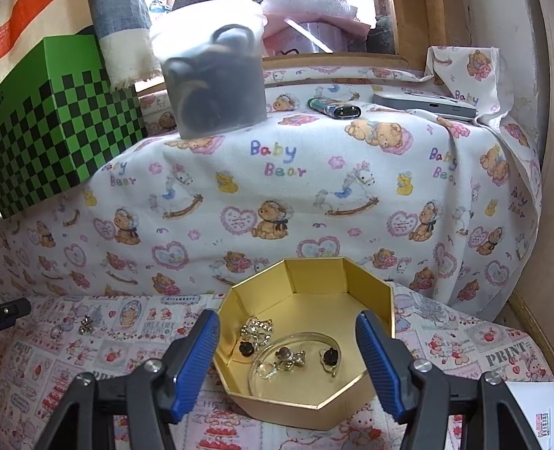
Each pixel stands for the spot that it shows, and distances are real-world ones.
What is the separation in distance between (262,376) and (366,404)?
0.237ft

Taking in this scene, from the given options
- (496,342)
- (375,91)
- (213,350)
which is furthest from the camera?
(375,91)

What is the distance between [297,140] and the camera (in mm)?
162

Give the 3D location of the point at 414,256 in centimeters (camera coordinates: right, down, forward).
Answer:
(12.4, 2.6, 20.9)

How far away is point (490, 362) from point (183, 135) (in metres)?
0.312

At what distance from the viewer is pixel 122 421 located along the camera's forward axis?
0.122 m

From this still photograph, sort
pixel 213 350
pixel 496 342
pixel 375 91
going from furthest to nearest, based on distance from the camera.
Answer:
pixel 375 91 > pixel 496 342 > pixel 213 350

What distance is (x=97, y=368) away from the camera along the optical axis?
0.165m

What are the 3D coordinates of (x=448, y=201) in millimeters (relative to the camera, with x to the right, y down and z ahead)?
(138, -22, 175)

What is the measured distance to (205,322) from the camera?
9.7cm

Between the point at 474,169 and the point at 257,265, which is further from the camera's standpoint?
the point at 257,265

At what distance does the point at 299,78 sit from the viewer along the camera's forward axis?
23.6 cm

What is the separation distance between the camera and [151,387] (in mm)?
58

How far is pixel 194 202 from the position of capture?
19.3 centimetres

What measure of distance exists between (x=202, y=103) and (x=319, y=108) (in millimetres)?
95

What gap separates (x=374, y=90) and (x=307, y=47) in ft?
0.433

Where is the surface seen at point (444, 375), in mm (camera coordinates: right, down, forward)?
(52, 46, 58)

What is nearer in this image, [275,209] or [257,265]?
[275,209]

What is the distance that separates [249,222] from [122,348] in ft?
0.544

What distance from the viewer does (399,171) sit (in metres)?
0.168

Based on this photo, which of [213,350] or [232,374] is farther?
[232,374]

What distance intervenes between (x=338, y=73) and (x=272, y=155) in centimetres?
14.9

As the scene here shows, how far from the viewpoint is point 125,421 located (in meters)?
0.122
